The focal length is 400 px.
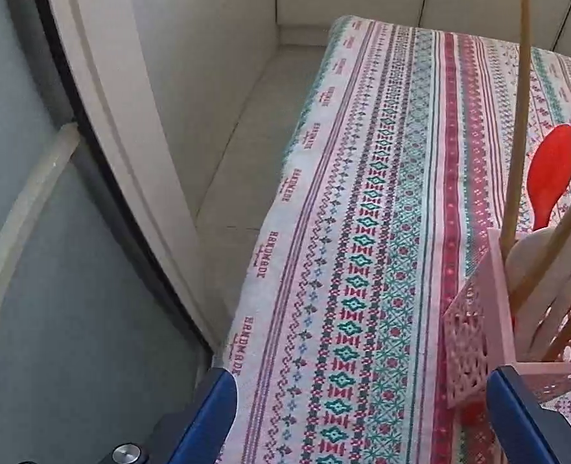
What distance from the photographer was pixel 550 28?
832 mm

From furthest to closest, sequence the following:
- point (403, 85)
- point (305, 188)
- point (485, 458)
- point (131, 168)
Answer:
point (403, 85), point (305, 188), point (131, 168), point (485, 458)

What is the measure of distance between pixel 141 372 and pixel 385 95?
1.275 ft

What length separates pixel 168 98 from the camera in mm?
562

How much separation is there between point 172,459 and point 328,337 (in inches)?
7.77

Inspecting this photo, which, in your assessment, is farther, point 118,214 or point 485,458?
point 118,214

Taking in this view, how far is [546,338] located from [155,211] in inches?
11.63

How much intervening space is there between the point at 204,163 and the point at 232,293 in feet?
0.851

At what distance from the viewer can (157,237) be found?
1.066 ft

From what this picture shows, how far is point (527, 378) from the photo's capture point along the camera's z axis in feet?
0.480

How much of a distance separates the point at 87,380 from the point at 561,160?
1.115 ft

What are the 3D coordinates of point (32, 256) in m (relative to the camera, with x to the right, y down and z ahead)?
(-0.146, 0.010, 0.195)

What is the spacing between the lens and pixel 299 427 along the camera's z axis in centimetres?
22.6

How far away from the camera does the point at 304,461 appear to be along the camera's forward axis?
213 mm

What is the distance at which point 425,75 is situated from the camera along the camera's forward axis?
454mm

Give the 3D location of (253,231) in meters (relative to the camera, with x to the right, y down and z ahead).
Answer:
(-0.059, -0.001, 0.734)

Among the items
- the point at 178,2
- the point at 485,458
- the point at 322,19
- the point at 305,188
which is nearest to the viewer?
the point at 485,458

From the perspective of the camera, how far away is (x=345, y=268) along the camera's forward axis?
290 millimetres

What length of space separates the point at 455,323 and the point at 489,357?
0.072 metres

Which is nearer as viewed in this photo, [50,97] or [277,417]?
[50,97]

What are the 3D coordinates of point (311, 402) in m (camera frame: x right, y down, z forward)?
(0.014, 0.106, 0.235)

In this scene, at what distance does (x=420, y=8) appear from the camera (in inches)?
36.34

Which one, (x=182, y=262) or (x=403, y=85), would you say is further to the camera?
(x=403, y=85)
